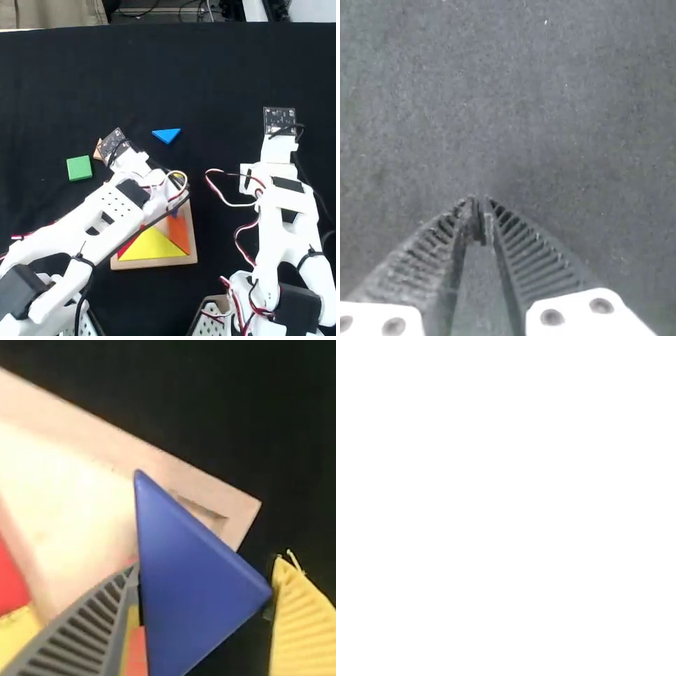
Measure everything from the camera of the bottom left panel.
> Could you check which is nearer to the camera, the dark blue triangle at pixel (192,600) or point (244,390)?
Closer: the dark blue triangle at pixel (192,600)
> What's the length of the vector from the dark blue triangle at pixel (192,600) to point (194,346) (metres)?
It comes to 0.083 metres.
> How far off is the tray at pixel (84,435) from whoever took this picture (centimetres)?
It's about 12.8 centimetres away.
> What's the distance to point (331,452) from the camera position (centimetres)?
I'd say 17.6 centimetres.
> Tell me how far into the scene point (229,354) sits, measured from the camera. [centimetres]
Roughly 14.5 centimetres from the viewpoint.
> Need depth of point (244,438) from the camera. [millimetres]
About 156 millimetres from the camera.
